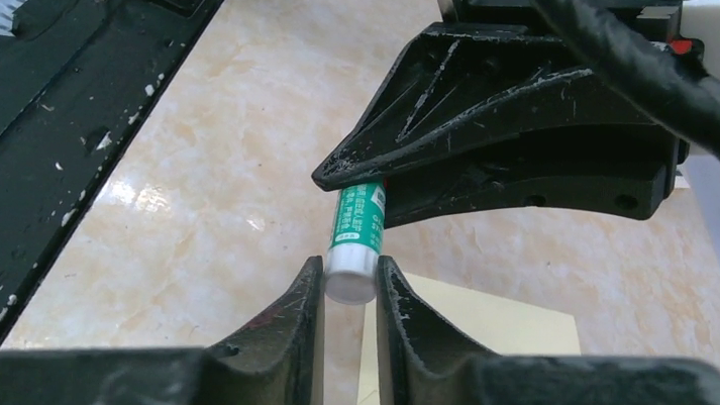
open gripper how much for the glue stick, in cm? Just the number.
1.7
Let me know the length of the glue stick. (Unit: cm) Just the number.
4.5
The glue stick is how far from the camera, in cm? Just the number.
16.0
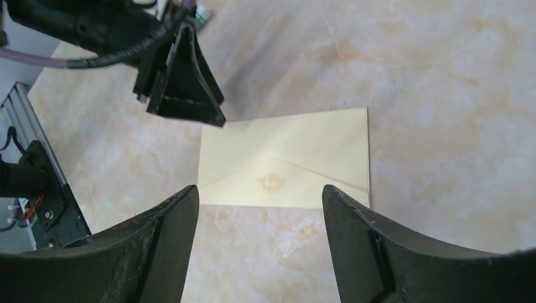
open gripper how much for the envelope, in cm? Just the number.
10.8
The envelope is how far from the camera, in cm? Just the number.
33.2
